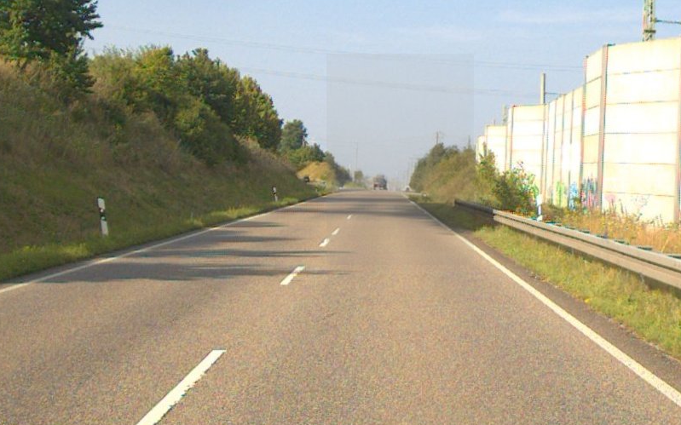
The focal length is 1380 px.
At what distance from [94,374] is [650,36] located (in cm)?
4254

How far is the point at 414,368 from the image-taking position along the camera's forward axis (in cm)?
1160

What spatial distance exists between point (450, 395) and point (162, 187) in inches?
2088

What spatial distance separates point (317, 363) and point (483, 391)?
81.8 inches

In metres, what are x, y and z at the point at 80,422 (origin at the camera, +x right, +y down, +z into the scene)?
(-1.66, 1.28, 9.00)

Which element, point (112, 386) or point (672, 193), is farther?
point (672, 193)

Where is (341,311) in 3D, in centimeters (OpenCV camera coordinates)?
(1, 116, 1704)

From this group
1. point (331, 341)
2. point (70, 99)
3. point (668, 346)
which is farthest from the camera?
point (70, 99)

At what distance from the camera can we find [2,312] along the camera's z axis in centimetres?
1652

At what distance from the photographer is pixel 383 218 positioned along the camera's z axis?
38.5 meters

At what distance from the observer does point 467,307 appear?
687 inches

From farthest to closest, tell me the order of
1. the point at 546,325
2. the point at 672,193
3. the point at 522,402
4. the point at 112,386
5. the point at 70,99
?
the point at 70,99, the point at 672,193, the point at 546,325, the point at 112,386, the point at 522,402

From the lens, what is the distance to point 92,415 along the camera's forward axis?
365 inches

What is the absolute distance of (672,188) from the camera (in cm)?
4487

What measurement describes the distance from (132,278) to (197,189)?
171ft

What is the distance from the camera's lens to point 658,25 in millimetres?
50906

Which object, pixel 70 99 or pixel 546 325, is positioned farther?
pixel 70 99

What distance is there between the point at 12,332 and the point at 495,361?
16.9ft

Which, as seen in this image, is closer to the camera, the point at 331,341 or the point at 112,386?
the point at 112,386

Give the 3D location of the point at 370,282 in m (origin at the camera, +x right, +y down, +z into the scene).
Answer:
(0.48, 1.06, 22.04)

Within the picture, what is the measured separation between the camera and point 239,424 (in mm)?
8946

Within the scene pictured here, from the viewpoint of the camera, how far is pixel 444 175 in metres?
38.0

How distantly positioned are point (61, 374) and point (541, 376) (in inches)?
152
